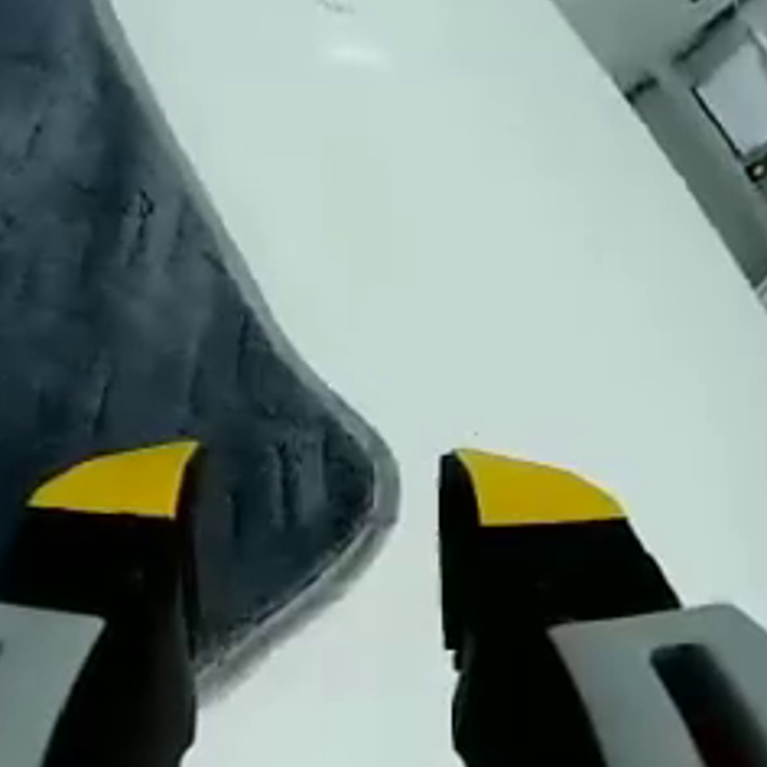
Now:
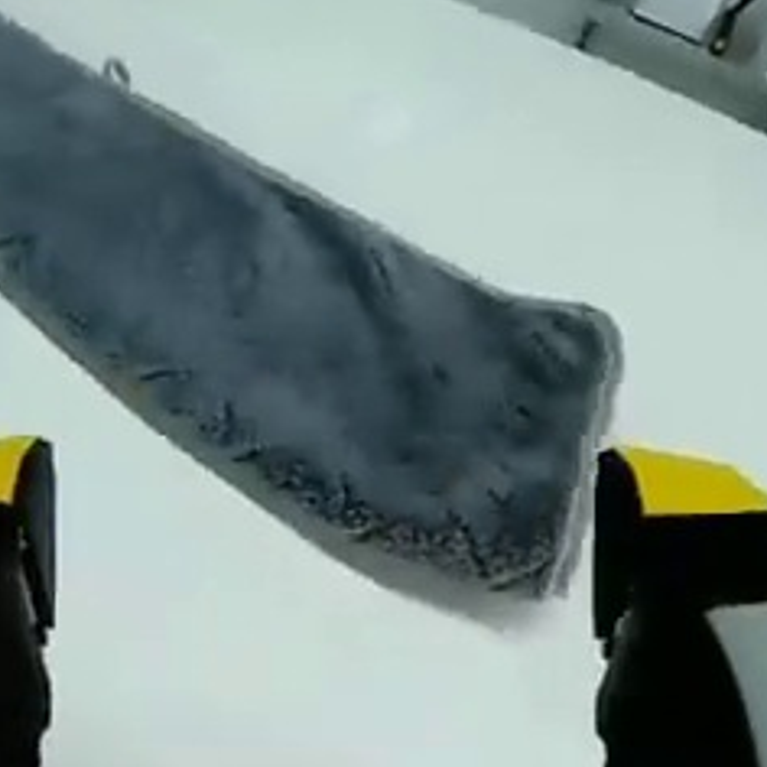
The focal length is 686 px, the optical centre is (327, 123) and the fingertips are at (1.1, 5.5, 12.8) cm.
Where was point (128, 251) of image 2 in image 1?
out of view
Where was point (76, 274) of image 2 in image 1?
out of view
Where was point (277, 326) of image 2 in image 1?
out of view
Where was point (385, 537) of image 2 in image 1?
out of view
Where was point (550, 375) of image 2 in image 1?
[265, 517]
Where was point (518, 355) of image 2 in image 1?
[242, 461]
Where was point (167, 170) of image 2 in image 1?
out of view
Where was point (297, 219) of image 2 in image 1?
[95, 101]
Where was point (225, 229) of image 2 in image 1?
out of view
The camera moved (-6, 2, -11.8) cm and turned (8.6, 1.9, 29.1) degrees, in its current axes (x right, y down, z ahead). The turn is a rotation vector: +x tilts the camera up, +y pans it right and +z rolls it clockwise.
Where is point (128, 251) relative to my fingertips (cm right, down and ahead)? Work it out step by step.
Match in image 1: out of view, so can't triangulate
Depth ≈ 29.4 cm
Right of the camera ≈ -8.9 cm
Down from the camera ≈ 5.7 cm
From the fingertips = (right, down, depth) - fingertips = (-8.9, 5.7, 29.4) - (1.1, 5.5, 12.8) = (-10.0, 0.2, 16.6) cm
Between the fingers? no
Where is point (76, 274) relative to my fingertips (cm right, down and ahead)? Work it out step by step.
Match in image 1: out of view, so can't triangulate
Depth ≈ 27.0 cm
Right of the camera ≈ -10.6 cm
Down from the camera ≈ 6.3 cm
From the fingertips = (right, down, depth) - fingertips = (-10.6, 6.3, 27.0) - (1.1, 5.5, 12.8) = (-11.7, 0.8, 14.2) cm
Between the fingers? no
